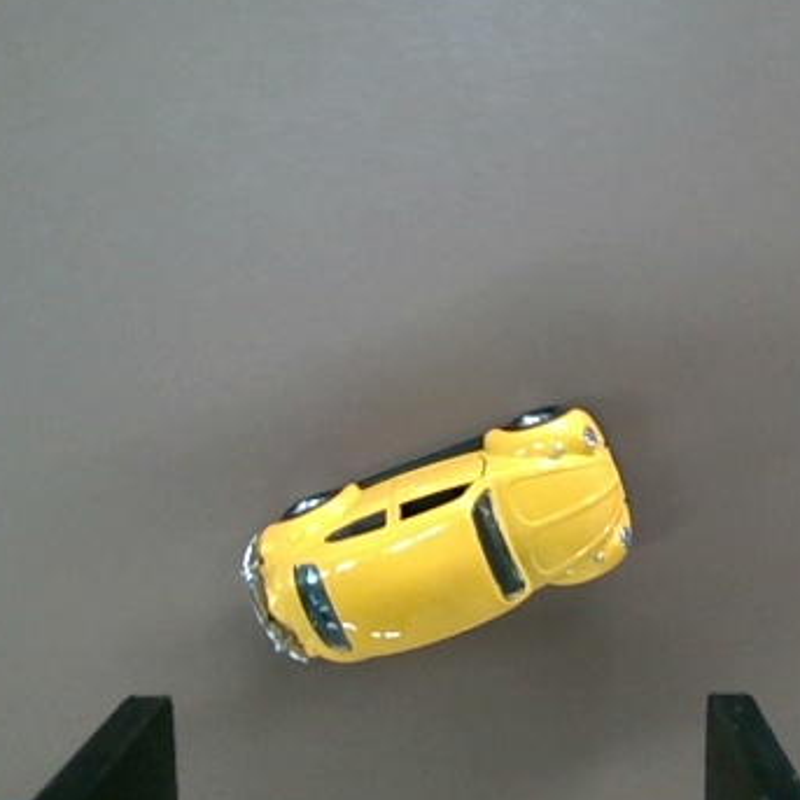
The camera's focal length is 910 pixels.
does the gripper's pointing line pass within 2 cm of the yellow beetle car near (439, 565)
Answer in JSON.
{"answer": true}

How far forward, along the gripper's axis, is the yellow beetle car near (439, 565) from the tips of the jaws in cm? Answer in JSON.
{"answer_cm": 7.0}

